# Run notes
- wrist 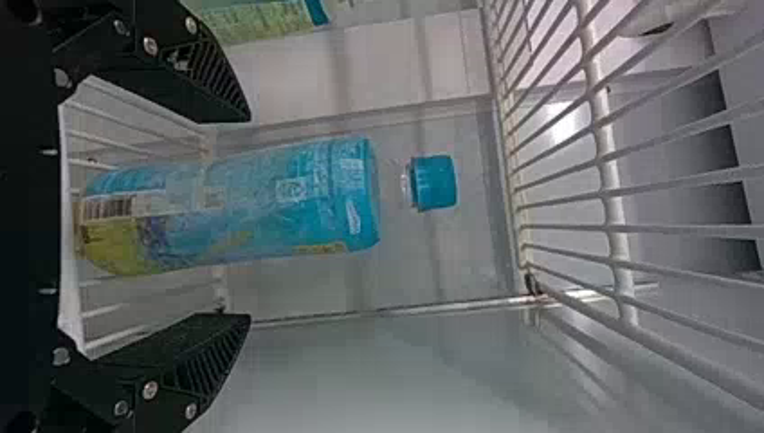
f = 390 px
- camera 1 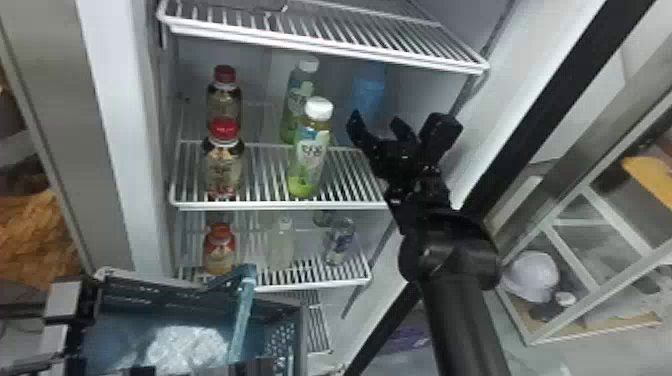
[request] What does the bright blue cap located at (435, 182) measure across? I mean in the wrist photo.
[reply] 24mm.
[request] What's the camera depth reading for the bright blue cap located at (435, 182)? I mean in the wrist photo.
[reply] 203mm.
